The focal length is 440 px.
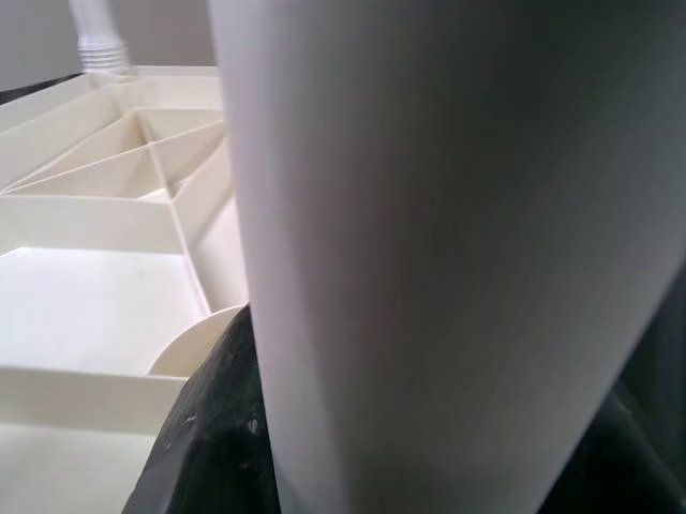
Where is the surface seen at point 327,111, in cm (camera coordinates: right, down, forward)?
(-0.2, -1.5, 4.6)

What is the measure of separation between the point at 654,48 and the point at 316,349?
0.151 feet

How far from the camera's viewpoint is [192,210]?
0.238m

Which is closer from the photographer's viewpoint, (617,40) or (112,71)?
(617,40)

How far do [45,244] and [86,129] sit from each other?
14.9cm

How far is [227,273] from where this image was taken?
0.663 ft

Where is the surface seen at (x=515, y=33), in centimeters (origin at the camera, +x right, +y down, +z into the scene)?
(1.5, -1.9, 3.7)

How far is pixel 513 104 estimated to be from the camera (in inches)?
1.59

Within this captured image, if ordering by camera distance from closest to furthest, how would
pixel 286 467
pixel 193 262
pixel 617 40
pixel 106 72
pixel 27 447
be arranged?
pixel 617 40 < pixel 286 467 < pixel 27 447 < pixel 193 262 < pixel 106 72

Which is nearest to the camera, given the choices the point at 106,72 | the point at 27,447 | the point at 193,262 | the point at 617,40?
the point at 617,40

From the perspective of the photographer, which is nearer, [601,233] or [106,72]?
[601,233]

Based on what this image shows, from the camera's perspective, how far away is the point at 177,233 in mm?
221

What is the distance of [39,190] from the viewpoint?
241 millimetres

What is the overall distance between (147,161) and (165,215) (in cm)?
7.0

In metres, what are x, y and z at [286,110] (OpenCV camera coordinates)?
(-0.006, -0.015, 0.047)

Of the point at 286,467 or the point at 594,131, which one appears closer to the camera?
the point at 594,131

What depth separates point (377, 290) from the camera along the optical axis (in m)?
0.050

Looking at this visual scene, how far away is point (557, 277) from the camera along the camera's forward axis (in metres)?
0.047

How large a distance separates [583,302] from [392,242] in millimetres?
23

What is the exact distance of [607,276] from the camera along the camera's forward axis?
0.157 ft

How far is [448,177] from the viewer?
1.73 inches
